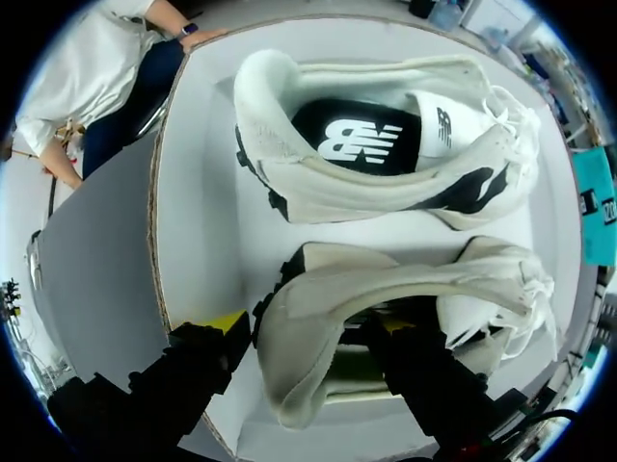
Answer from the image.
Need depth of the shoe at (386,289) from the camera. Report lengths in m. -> 0.077 m from the camera.
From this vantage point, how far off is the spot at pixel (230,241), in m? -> Approximately 0.156 m.
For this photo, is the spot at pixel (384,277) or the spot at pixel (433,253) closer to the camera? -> The spot at pixel (384,277) sits closer.
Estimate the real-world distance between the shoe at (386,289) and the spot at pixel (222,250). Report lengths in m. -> roughly 0.117 m
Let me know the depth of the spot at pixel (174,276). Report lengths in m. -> It's about 0.089 m away.
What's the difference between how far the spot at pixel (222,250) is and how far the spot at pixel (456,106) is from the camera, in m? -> It's 0.059 m deeper.
